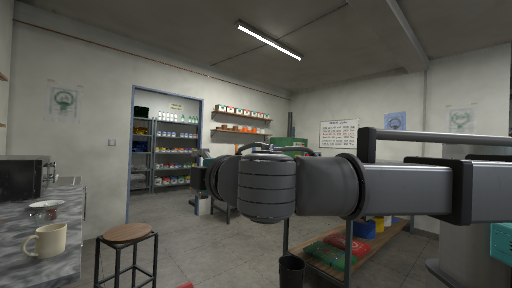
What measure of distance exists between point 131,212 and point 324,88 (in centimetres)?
457.0

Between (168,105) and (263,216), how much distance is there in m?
5.97

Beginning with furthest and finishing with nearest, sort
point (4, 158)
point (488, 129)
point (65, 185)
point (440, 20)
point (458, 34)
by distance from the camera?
point (488, 129)
point (458, 34)
point (440, 20)
point (65, 185)
point (4, 158)

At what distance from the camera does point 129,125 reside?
2791 millimetres

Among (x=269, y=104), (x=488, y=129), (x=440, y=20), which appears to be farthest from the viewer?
(x=269, y=104)

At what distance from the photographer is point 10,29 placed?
2.04 m

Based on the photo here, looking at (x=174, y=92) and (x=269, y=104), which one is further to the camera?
(x=269, y=104)

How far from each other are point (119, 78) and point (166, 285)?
8.495 feet

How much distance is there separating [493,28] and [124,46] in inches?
178.28

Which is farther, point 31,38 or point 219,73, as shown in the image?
point 219,73

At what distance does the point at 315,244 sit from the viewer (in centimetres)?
211.9

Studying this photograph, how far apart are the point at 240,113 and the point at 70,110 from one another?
7.975ft

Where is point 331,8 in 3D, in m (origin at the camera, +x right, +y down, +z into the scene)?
(0.772, -1.385, 2.017)

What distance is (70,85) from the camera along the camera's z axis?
2383 millimetres

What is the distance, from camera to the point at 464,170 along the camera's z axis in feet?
0.76

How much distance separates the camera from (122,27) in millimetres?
2515

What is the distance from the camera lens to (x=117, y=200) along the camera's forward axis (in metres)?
2.72

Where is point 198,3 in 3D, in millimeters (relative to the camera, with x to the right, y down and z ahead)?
(-590, -1443, 2026)

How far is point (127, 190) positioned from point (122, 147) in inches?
24.09

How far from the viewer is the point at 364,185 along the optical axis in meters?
0.21

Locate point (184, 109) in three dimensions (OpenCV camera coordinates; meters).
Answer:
(-2.107, -1.017, 5.814)

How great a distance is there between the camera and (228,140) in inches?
153.00
